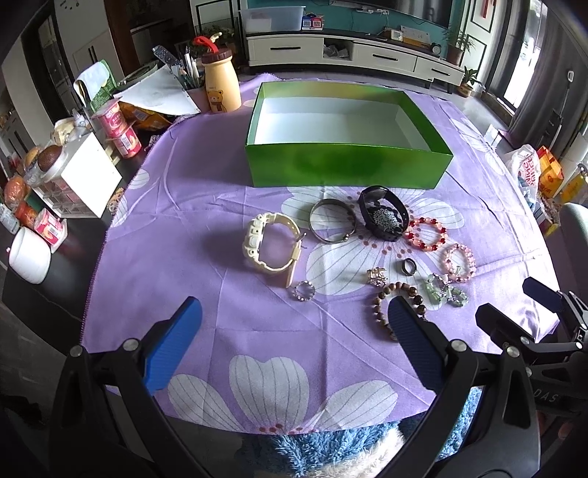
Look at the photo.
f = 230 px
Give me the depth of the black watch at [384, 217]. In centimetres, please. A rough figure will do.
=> The estimated depth of the black watch at [384, 217] from the camera is 27 cm.
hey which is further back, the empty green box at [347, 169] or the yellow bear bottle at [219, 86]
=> Of the empty green box at [347, 169] and the yellow bear bottle at [219, 86], the one with the larger depth is the yellow bear bottle.
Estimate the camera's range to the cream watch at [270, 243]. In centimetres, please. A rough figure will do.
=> The photo places the cream watch at [270, 243] at a depth of 26 cm.
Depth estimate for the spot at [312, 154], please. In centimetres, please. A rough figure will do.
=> In this image, the depth of the spot at [312, 154] is roughly 25 cm.
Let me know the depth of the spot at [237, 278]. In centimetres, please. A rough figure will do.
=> The spot at [237, 278] sits 23 cm from the camera.
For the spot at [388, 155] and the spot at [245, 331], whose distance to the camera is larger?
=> Checking the spot at [388, 155] against the spot at [245, 331], the farther from the camera turns out to be the spot at [388, 155].
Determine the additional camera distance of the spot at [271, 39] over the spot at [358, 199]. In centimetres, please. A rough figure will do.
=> The additional distance from the camera to the spot at [271, 39], beyond the spot at [358, 199], is 98 cm.
